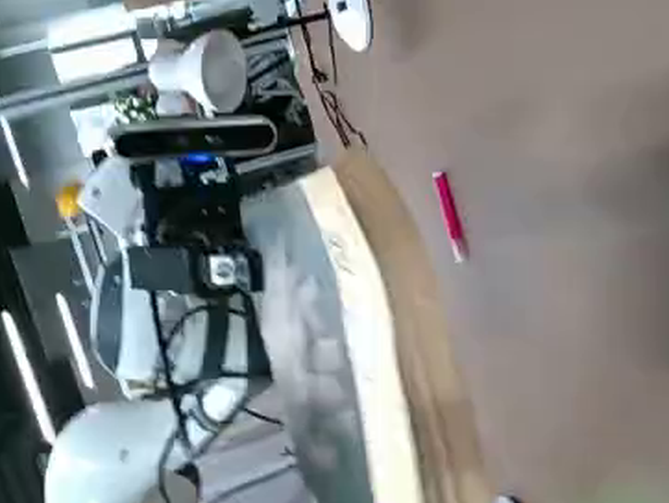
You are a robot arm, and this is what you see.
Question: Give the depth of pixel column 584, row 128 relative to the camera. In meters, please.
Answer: 0.636

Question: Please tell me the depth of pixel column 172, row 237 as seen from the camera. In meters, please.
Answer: 0.488

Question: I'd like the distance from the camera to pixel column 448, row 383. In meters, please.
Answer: 0.225

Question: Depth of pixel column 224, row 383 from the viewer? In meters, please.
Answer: 0.542

